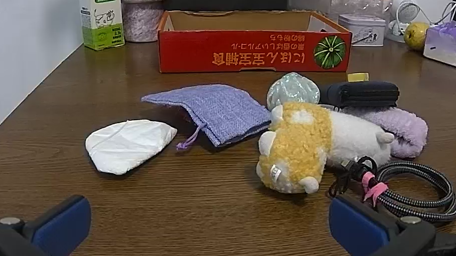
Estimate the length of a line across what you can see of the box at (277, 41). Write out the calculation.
Actual size ≈ 32.5 cm
Opposite edges: (158, 41), (350, 41)
Size in the image = 350 − 158 = 192 px
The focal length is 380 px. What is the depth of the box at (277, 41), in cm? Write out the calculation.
Distance = focal length × actual size ÷ size in the image = 380 × 32.5 ÷ 192 = 64.3 cm
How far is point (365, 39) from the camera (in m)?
0.819
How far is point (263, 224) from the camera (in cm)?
28.0
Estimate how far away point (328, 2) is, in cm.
81.8
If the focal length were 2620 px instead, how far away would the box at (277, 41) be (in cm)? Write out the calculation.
Distance = focal length × actual size ÷ size in the image = 2620 × 32.5 ÷ 192 = 443.5 cm
